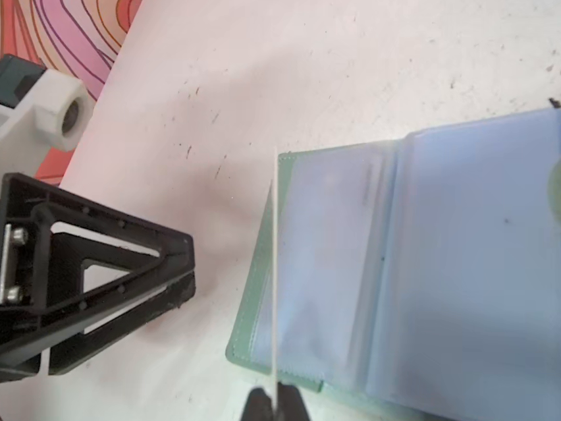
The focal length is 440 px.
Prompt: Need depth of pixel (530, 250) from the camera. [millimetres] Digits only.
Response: 140

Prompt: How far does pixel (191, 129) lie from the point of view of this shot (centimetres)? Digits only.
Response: 36.1

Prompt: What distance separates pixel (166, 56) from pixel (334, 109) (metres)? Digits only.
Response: 0.305

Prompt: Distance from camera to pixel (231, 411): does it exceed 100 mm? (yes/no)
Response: Yes.

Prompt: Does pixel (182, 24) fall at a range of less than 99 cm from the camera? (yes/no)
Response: Yes.

